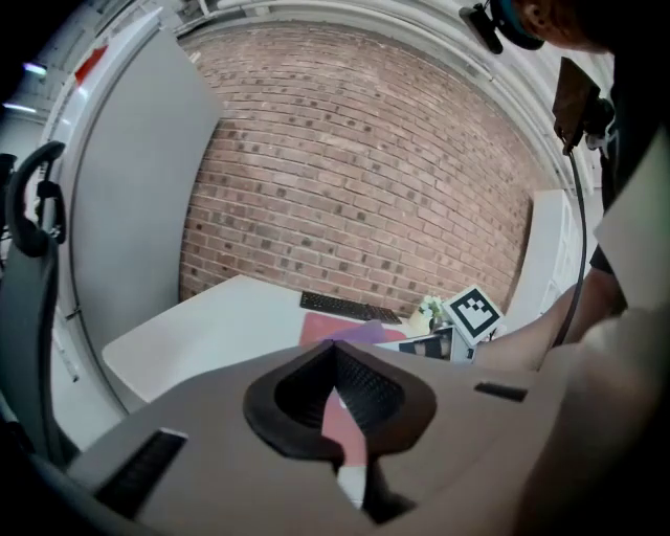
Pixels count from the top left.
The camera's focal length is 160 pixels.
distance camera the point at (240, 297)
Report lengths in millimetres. Looks like 486 mm.
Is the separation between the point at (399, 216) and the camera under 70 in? Yes.
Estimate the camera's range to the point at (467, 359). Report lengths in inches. Depth: 5.1 in.
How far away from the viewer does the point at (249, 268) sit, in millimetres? About 675 mm from the camera.
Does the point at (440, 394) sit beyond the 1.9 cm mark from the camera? Yes.
